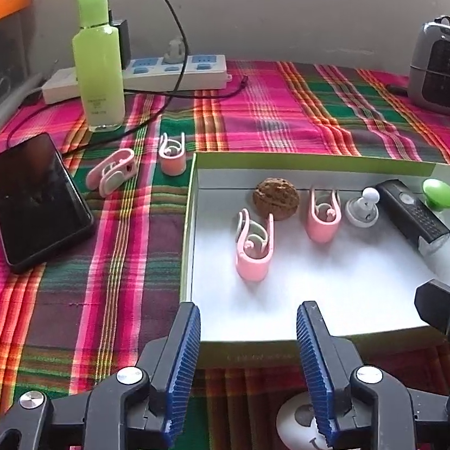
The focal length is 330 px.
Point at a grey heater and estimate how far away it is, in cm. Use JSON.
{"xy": [446, 67], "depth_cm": 36.7}
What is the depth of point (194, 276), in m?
0.201
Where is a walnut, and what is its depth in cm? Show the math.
Pixel: (275, 197)
Endpoints: (252, 195), (299, 203)
Apparent span = sqrt((299 - 252)^2 + (203 - 195)^2) = 48 px
Physical span ≈ 3.2 cm
Depth = focal length * physical span / apparent span = 330 * 3.2 / 48 = 22.0 cm
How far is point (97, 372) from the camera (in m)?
0.155
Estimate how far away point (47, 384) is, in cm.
14.5
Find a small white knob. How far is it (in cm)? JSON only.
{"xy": [365, 208], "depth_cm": 22.7}
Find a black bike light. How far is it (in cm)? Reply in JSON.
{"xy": [413, 216], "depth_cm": 22.1}
